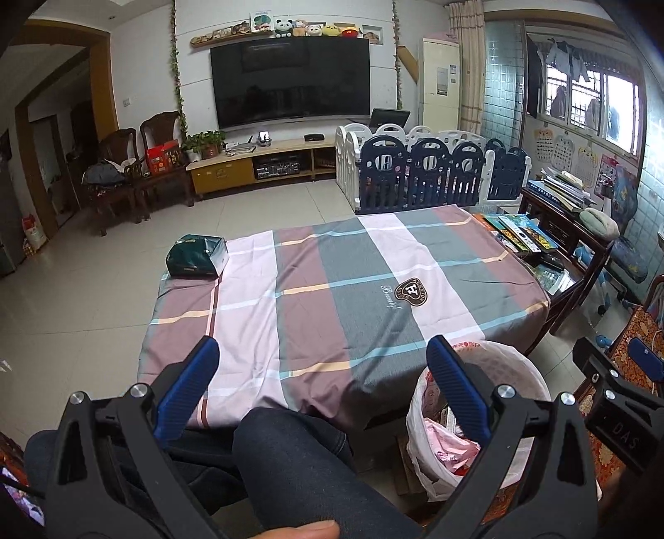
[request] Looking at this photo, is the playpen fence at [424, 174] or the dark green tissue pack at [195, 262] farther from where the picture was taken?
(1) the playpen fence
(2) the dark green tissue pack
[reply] (1)
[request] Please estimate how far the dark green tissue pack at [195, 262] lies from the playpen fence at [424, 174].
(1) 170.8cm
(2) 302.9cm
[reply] (1)
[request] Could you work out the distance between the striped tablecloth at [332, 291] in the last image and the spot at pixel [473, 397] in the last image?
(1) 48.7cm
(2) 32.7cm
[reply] (1)
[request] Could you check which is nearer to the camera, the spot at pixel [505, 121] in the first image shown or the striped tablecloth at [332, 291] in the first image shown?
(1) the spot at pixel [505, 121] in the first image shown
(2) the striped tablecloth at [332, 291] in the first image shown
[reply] (2)
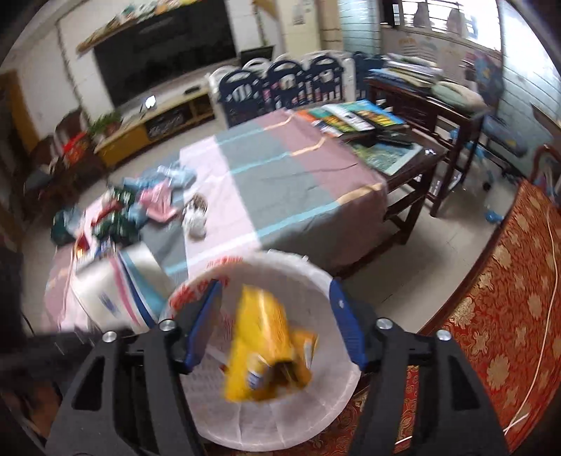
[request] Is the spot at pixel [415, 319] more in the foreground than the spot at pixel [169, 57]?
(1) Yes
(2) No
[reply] (1)
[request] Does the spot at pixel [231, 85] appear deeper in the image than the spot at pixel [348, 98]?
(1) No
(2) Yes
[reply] (1)
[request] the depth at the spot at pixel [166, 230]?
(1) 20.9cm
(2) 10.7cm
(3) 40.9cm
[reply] (3)
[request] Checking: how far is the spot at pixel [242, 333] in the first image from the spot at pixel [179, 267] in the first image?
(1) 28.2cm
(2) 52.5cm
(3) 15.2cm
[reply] (1)
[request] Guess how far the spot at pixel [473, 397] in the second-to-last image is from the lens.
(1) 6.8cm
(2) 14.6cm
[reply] (1)
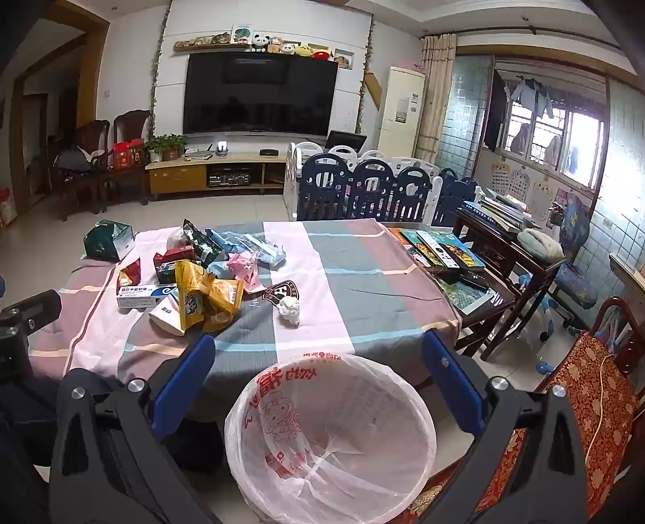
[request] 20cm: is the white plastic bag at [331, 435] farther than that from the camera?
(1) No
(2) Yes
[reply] (2)
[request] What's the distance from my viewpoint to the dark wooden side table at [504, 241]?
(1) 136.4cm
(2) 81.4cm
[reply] (2)
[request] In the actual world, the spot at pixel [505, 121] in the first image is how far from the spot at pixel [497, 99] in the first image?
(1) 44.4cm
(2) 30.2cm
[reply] (2)
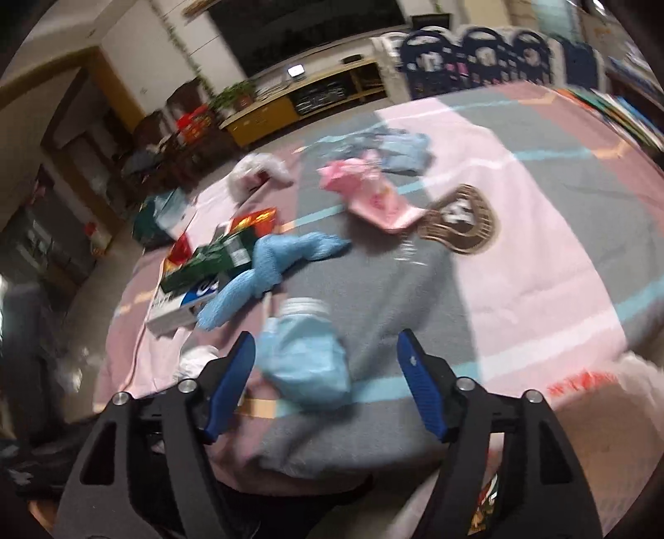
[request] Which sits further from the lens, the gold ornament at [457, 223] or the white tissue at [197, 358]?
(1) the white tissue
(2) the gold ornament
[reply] (2)
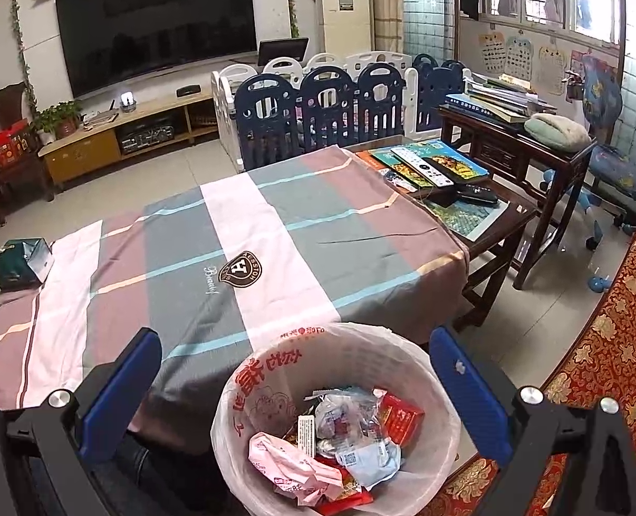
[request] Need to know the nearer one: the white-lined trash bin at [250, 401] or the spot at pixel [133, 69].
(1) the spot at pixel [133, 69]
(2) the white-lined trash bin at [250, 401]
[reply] (2)
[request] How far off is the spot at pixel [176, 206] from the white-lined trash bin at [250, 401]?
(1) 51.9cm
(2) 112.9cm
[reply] (1)
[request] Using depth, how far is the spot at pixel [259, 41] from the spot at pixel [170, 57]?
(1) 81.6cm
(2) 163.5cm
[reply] (1)
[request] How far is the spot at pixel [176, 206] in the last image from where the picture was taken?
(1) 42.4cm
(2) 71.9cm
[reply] (2)
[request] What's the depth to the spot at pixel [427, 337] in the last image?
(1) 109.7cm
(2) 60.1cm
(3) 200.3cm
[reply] (2)
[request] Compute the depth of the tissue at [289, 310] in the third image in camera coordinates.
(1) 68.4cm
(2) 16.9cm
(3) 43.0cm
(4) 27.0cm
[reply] (3)
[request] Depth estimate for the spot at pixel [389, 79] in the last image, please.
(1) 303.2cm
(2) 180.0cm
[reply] (2)
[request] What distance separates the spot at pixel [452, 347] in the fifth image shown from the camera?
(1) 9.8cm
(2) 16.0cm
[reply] (1)
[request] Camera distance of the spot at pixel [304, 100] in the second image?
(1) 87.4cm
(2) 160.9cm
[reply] (2)
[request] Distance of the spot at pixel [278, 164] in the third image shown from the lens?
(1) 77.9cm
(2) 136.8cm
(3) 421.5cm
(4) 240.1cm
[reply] (4)
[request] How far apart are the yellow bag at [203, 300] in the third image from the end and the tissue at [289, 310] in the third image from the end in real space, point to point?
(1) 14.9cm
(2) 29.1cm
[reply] (1)
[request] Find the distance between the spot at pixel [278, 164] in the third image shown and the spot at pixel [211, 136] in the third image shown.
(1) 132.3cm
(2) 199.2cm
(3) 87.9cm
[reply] (3)
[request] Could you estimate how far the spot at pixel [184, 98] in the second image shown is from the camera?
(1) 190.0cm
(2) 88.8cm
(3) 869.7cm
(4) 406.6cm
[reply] (1)
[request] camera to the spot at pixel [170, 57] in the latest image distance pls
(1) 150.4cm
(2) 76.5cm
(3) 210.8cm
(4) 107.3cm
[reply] (3)
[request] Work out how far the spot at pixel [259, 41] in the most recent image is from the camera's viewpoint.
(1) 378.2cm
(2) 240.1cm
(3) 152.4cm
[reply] (2)
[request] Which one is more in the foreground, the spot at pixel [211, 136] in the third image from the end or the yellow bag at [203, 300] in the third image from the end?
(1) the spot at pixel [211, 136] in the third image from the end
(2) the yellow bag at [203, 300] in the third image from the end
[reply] (2)
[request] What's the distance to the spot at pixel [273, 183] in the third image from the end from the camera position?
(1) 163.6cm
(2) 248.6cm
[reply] (2)
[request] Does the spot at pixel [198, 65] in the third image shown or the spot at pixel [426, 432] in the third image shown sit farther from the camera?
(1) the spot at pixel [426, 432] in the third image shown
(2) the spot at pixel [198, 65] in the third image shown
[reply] (2)
